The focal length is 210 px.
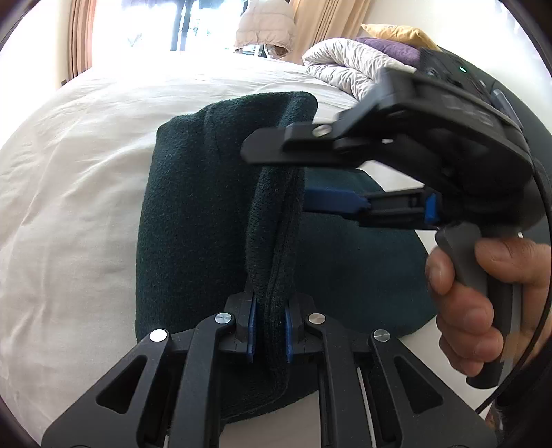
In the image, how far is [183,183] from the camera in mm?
127

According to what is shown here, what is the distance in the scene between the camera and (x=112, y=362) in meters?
0.117

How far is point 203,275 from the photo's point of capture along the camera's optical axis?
11.9 centimetres

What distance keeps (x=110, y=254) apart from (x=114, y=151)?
0.683 feet

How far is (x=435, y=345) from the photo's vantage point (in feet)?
0.653

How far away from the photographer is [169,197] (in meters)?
0.124

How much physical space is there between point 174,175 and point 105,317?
0.145 meters

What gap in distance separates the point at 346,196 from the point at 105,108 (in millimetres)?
567

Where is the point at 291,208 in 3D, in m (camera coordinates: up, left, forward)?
(0.008, -0.010, 0.105)

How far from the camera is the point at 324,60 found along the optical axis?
0.983 metres

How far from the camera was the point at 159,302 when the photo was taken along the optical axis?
0.335 ft

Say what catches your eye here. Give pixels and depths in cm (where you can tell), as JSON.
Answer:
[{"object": "white bed sheet", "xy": [69, 193]}, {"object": "rolled pale duvet", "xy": [345, 65], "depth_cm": 90.1}, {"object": "dark green knitted garment", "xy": [193, 221], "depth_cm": 12.5}]

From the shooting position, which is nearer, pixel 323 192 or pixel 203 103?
pixel 323 192

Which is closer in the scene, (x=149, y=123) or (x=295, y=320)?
(x=295, y=320)

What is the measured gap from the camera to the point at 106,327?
134 mm

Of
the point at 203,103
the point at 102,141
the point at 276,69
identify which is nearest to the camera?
the point at 102,141

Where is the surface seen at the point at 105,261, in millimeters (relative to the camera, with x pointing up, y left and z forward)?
(-38, 166, 168)

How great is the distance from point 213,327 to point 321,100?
80.5cm
